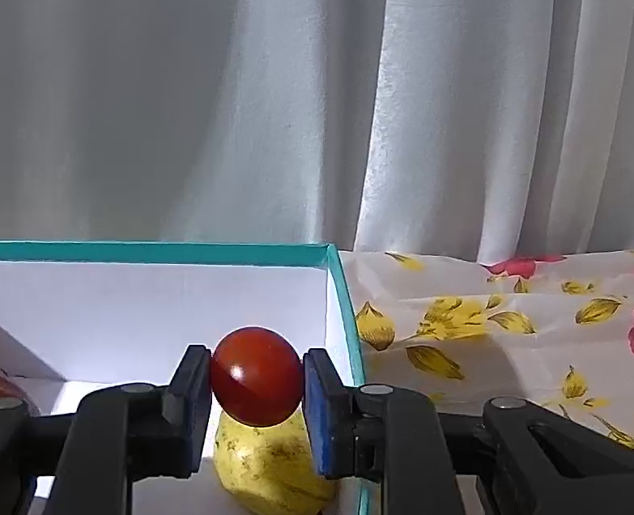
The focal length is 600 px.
<question>How far into the scene is point (502, 370), counting from the camera?
Options: 780 millimeters | 407 millimeters</question>
<answer>407 millimeters</answer>
<question>How far into the scene is point (365, 422), counting from the camera?
Options: 145 millimeters | 99 millimeters</question>
<answer>99 millimeters</answer>
<question>How far into the scene is point (183, 434), counting from the camera?
Options: 41 millimeters | 63 millimeters | 27 millimeters | 96 millimeters</question>
<answer>96 millimeters</answer>
<question>How far into the scene is point (276, 461), counting from the camera?
Options: 168 millimeters | 277 millimeters</question>
<answer>277 millimeters</answer>
